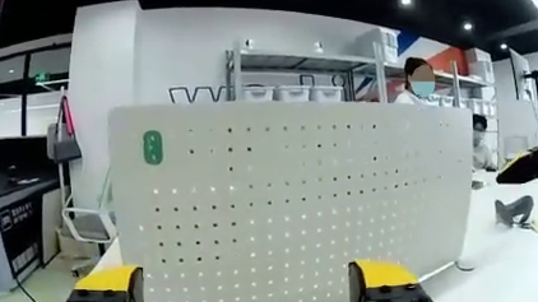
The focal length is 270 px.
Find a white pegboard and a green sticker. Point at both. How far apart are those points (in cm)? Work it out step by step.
White pegboard: pixel (267, 195), depth ≈ 36.9 cm
Green sticker: pixel (153, 142), depth ≈ 34.3 cm
Difference across the image ≈ 16.9 cm
Depth difference = 36.9 - 34.3 = 2.6 cm
Total distance = √(difference across the image² + depth difference²) = √(16.9² + 2.6²) = 17.1 cm
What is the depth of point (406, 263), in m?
0.42
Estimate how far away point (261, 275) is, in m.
0.37
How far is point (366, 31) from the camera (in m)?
3.15
